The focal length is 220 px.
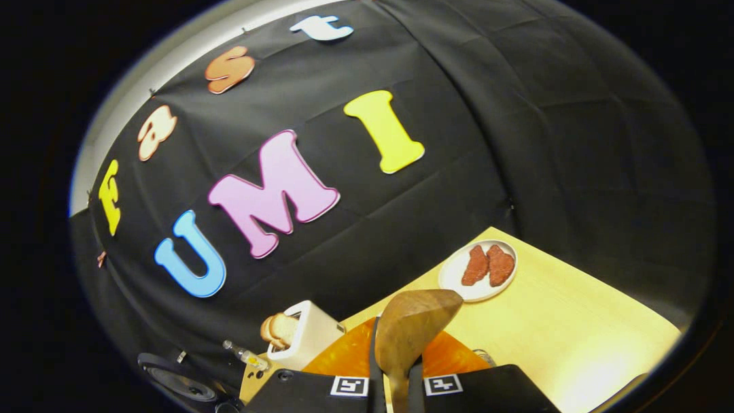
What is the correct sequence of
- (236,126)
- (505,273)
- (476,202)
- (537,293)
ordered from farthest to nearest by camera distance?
1. (476,202)
2. (236,126)
3. (505,273)
4. (537,293)

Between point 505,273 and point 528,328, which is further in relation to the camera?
point 505,273

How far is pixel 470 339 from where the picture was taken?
0.30 meters

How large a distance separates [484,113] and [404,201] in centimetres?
50.0

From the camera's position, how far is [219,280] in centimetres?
60.3

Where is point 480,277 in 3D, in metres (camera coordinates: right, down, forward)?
(0.253, 0.180, 0.421)

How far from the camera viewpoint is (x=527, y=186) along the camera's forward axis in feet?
2.22

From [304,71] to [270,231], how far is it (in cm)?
63.7

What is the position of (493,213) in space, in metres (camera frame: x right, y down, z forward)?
(0.499, 0.028, 0.766)

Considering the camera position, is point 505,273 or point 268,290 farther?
point 268,290

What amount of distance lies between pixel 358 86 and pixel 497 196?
28.07 inches

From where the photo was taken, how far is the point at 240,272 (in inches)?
24.43

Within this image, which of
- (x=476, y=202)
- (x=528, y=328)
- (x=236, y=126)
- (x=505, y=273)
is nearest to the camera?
(x=528, y=328)

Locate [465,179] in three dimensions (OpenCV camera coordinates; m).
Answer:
(0.352, -0.114, 0.730)

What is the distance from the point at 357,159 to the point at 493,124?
530 millimetres

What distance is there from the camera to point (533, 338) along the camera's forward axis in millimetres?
211

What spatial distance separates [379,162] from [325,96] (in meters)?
0.32

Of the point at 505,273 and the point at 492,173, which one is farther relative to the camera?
the point at 492,173

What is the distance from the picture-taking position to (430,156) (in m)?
0.70

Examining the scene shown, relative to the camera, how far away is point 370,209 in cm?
67.9

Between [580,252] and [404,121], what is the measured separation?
0.92 metres

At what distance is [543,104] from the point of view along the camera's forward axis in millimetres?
458

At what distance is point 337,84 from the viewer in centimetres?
63.7
